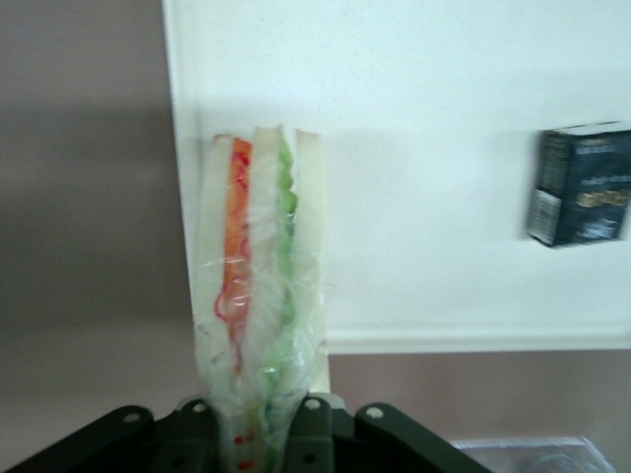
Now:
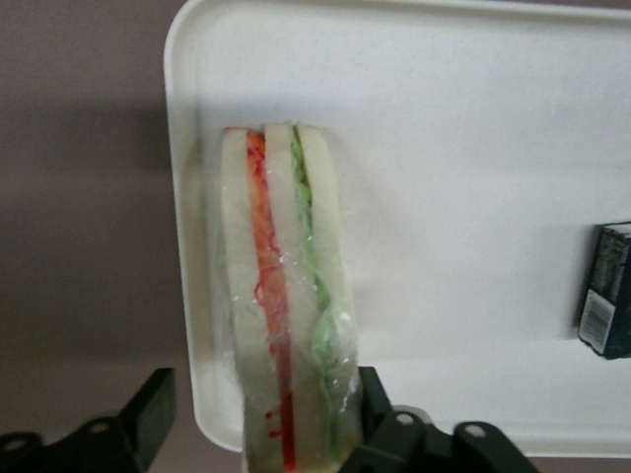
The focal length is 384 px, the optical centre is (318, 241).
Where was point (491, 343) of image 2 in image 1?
[457, 244]
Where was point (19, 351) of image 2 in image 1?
[33, 263]
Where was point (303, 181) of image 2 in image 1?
moved
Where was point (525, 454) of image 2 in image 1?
[490, 349]
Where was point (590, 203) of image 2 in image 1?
[536, 111]
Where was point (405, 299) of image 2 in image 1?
[382, 203]
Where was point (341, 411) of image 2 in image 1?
moved
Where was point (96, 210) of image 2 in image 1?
[103, 122]
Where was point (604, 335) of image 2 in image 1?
[553, 227]
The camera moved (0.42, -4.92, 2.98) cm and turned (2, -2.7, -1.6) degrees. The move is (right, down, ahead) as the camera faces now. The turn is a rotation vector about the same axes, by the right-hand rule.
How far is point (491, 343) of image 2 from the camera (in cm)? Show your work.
Same point in image 1: (457, 244)
Lens distortion: small
Without the rotation = (457, 244) rotated by (-2, 2.7, 1.6) degrees = (478, 262)
Parallax in y = 262 - 343 = -81 px
Pixels from centre = 262 - 241 = 21 px
Depth = (focal length · move down - pixels from centre · move ahead) / parallax = (384 · (-4.92) - 21 · 2.98) / (-81) = (-1889.28 - 62.58) / (-81) = -1951.86 / (-81) = 24.1 cm
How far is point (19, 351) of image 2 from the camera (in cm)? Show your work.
Same point in image 1: (33, 263)
Lens distortion: small
Without the rotation = (33, 263) rotated by (-2, 2.7, 1.6) degrees = (59, 268)
Parallax in y = 268 - 351 = -83 px
Pixels from centre = 268 - 241 = 27 px
Depth = (focal length · move down - pixels from centre · move ahead) / parallax = (384 · (-4.92) - 27 · 2.98) / (-83) = (-1889.28 - 80.46) / (-83) = -1969.74 / (-83) = 23.7 cm
